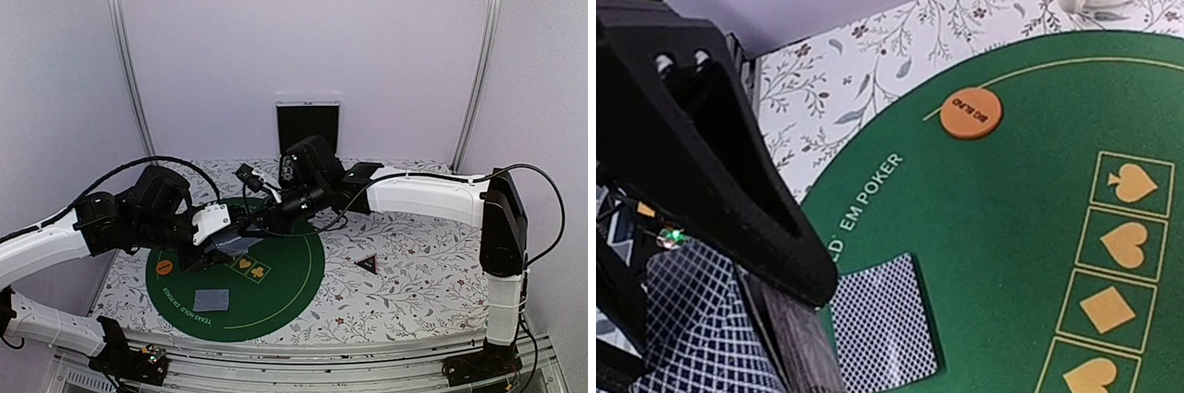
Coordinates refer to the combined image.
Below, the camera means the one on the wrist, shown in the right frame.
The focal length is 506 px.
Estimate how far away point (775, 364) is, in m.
0.10
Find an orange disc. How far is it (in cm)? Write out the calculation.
Pixel: (971, 113)
Opposite edges: (938, 113), (1002, 113)
Span in the image = 1002 - 938 = 64 px
Physical span ~ 5.1 cm
Distance from the camera = focal length * physical span / span in the image = 506 * 5.1 / 64 = 40.3 cm
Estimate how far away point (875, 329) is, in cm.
31.3
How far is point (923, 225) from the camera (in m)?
0.34
